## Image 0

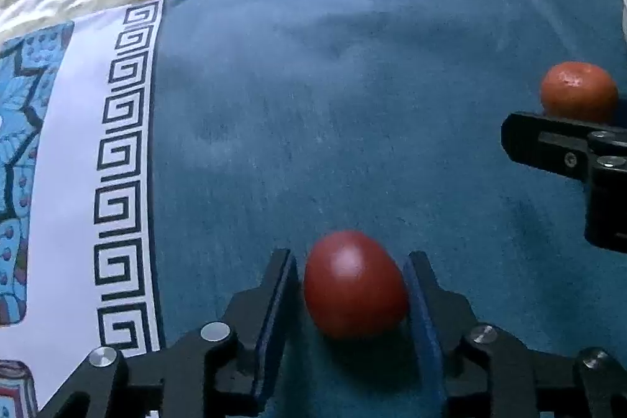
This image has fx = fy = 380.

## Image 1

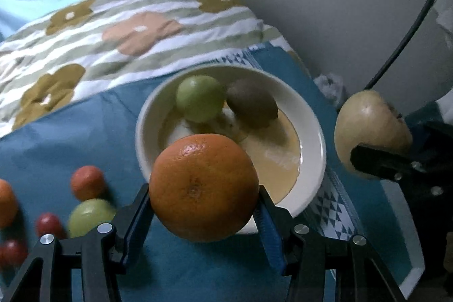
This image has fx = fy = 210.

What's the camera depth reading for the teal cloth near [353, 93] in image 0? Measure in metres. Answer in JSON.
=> {"result_m": 0.167}
